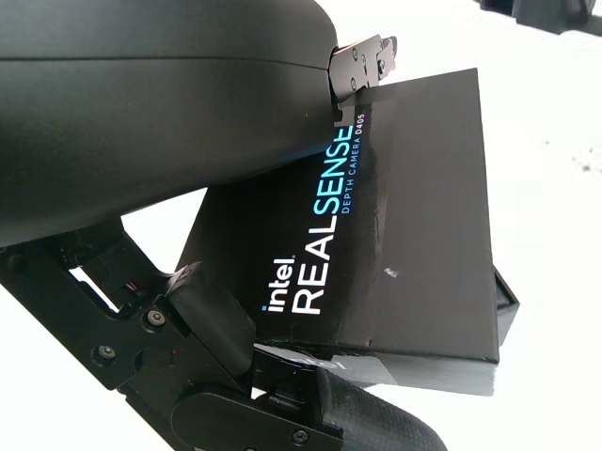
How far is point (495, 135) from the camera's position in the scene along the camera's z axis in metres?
0.21

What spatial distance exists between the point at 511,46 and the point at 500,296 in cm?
18.9

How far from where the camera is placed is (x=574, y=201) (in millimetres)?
178

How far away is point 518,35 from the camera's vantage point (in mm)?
246

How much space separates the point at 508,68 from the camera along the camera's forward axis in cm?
23.2

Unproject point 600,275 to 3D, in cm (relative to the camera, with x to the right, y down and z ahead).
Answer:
(13.0, 2.3, 15.8)

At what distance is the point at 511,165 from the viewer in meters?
0.20

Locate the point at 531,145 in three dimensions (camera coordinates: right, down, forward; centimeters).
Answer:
(12.6, -4.2, 19.9)

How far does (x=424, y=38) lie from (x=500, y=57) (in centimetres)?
5.3

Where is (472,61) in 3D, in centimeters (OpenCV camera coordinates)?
(11.3, -10.6, 24.0)

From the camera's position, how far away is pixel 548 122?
205mm

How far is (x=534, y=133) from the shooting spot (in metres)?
0.20

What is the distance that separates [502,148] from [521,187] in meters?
0.03

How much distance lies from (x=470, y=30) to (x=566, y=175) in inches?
5.19

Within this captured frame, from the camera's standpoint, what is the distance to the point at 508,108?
215mm

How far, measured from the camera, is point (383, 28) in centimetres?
27.4
